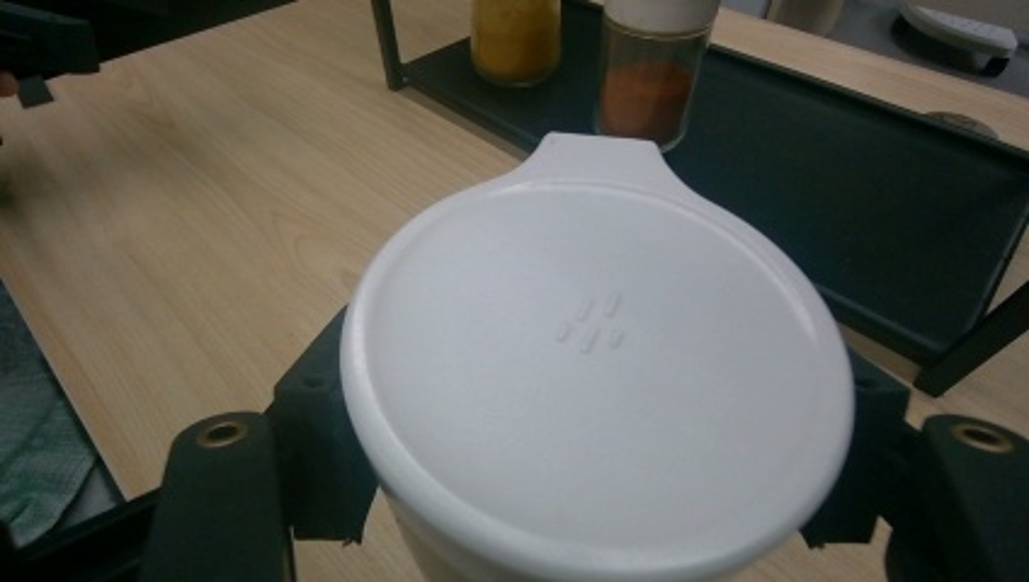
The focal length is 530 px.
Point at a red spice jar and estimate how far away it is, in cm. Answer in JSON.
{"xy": [656, 30], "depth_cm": 28.2}
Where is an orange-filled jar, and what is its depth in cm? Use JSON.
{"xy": [515, 25], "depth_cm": 39.7}
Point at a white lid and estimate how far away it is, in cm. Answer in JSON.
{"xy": [598, 389], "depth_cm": 6.9}
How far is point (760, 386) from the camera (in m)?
0.071
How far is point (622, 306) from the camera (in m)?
0.078
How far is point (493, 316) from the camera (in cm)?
7.6
